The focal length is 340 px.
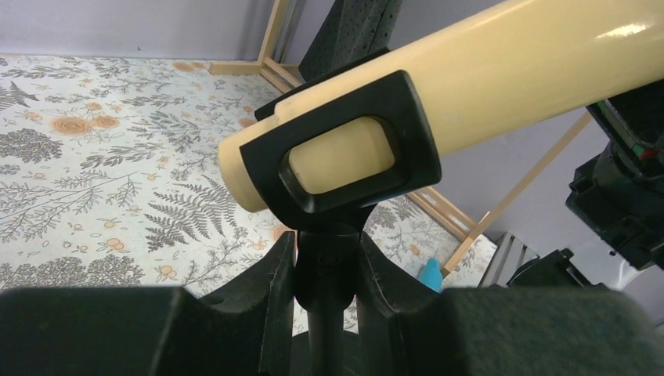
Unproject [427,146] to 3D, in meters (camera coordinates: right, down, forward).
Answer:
(0.022, -0.011, 0.080)

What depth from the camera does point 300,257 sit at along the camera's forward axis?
0.370ft

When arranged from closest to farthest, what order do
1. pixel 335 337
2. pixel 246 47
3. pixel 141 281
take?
pixel 335 337 < pixel 141 281 < pixel 246 47

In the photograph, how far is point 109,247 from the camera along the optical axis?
331 mm

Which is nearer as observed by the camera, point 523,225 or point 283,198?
point 283,198

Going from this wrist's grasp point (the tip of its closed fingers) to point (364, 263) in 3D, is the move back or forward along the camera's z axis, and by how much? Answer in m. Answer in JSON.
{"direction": "back", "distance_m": 0.045}

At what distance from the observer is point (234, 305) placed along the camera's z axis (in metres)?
0.07

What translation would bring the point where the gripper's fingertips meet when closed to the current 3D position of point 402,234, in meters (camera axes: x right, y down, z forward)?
(0.115, 0.052, 0.405)

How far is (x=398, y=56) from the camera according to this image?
0.08 metres

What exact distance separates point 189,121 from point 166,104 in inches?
2.02

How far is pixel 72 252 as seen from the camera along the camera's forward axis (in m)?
0.31

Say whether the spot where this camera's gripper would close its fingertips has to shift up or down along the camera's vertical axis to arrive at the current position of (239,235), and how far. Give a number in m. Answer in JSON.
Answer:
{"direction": "down", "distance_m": 0.035}

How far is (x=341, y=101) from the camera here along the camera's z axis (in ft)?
0.26

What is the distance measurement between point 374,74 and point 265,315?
5.9cm

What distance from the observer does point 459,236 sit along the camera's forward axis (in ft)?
2.01

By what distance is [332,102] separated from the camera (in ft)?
0.26

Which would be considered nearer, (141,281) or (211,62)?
(141,281)

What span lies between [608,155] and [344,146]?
22.2 centimetres

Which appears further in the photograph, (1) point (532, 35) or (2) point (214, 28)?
(2) point (214, 28)

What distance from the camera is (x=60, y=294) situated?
0.03 metres

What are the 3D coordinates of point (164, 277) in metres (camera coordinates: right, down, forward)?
(-0.167, 0.085, 0.332)

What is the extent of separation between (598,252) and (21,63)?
780 mm

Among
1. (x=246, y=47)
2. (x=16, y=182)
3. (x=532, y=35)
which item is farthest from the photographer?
(x=246, y=47)

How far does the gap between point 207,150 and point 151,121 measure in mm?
94

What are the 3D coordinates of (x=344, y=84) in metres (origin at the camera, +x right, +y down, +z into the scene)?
(0.003, -0.026, 0.083)

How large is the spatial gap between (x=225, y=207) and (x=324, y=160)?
1.240 ft

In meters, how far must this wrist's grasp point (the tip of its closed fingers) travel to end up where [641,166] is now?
0.17
